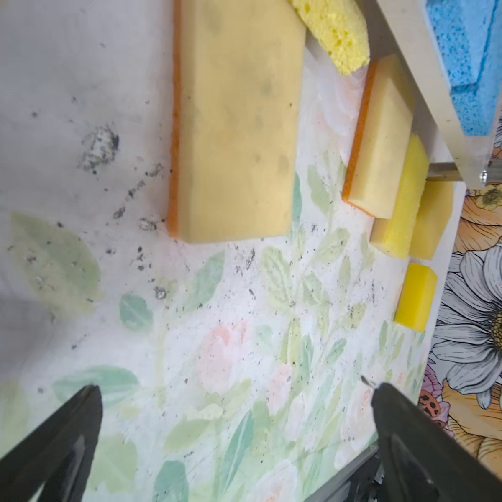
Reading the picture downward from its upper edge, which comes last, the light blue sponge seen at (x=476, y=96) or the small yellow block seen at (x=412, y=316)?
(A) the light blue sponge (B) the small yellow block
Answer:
B
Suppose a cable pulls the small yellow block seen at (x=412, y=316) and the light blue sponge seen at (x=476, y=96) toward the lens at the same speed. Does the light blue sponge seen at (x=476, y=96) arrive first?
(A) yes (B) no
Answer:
A
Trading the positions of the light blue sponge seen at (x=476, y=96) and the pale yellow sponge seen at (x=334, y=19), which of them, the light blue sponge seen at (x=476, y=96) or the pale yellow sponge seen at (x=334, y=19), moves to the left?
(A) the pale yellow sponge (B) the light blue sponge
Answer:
B
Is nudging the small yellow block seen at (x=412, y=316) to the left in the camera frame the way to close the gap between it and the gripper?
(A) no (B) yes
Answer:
B
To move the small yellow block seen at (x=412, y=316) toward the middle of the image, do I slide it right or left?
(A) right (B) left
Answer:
B
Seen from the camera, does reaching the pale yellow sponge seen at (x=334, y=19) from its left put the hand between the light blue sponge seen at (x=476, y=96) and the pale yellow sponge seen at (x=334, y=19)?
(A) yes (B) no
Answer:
B
